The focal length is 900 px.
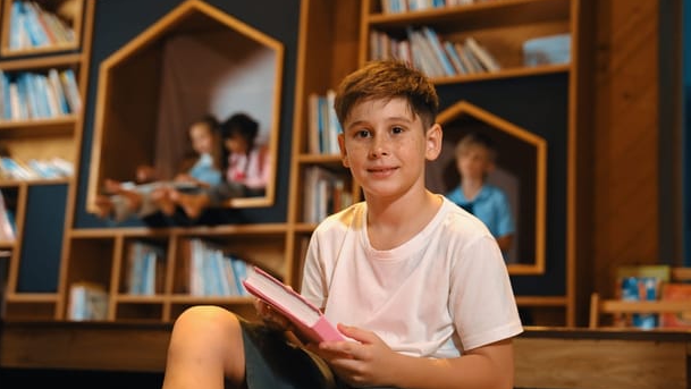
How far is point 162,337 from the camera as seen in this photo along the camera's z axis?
2305 mm

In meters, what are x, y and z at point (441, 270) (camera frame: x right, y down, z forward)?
(0.15, 0.12, 1.41)

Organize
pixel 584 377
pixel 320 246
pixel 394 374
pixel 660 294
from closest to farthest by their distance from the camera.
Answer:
pixel 394 374
pixel 320 246
pixel 584 377
pixel 660 294

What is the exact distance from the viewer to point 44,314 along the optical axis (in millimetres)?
4355

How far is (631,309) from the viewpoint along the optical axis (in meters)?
3.03

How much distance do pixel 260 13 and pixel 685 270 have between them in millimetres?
2100

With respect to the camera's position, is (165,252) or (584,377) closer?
(584,377)

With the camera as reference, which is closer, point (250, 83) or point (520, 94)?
point (520, 94)

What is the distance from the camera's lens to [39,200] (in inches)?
169

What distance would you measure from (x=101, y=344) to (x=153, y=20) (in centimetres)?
226

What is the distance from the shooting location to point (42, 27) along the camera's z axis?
4.52 metres

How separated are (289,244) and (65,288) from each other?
1148 mm

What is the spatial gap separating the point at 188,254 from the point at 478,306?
273cm

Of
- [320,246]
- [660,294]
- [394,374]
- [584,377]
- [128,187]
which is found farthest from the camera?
[128,187]

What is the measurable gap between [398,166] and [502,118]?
2.08 m

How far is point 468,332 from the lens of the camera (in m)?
1.36

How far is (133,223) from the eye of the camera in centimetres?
410

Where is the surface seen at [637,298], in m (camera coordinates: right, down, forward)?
(1.03, 0.37, 3.18)

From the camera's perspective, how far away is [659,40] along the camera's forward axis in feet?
11.4

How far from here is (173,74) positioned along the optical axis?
4452mm

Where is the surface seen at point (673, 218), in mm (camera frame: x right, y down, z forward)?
(1220, 89, 3345)

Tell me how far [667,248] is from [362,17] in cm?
152
